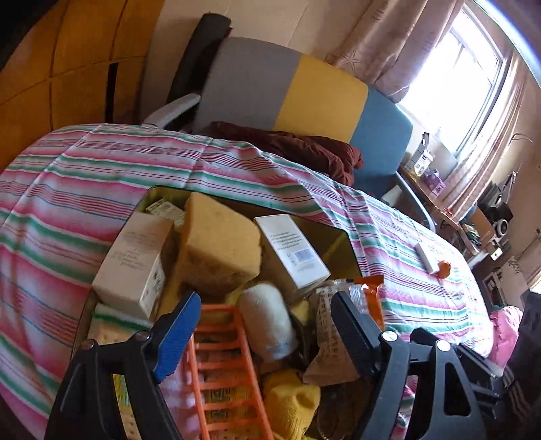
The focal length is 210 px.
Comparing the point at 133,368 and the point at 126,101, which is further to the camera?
the point at 126,101

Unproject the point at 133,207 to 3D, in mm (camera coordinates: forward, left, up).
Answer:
(252, 190, 41)

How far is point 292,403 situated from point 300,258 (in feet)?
0.480

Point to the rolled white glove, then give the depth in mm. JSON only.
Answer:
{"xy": [267, 318], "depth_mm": 165}

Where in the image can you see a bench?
(85, 203)

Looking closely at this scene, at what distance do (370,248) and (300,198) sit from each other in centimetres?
16.9

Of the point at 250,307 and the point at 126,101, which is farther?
the point at 126,101

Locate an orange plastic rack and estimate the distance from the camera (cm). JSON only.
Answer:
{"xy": [224, 365], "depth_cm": 14.4}

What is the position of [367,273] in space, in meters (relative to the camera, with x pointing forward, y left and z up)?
(0.311, -0.166, -0.062)

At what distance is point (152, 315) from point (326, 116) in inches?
39.76

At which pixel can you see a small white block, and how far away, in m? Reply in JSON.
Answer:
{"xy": [427, 258], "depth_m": 0.432}

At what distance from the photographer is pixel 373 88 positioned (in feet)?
2.692

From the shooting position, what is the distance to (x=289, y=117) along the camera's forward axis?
2.776 feet

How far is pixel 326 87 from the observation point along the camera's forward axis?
0.763 metres

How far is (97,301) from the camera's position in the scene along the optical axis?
0.409 feet

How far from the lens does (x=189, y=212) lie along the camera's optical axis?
17.3cm

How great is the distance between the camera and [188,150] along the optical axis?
38.6cm

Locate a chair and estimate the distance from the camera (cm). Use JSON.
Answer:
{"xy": [304, 98], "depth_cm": 79.3}

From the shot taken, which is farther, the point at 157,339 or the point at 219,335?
the point at 219,335

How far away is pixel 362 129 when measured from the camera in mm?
868

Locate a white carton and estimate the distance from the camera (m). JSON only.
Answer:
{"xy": [135, 261], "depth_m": 0.151}

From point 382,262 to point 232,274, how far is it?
305mm

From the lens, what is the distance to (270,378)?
14.5cm
